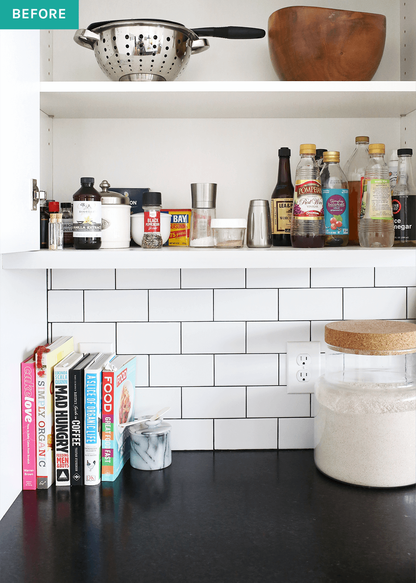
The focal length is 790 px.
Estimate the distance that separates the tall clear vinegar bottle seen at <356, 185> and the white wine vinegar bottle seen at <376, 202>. 0.15 m
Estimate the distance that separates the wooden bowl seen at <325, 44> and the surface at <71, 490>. 1.15 m
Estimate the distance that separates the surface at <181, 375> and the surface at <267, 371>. 0.22 m
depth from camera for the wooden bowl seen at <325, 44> 1.72 m
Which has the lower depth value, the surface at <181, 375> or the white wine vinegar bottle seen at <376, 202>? the white wine vinegar bottle seen at <376, 202>
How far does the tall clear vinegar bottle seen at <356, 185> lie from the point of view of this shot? 1.86 m
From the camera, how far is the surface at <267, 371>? 1.98 m
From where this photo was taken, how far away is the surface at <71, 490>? 1.79 m
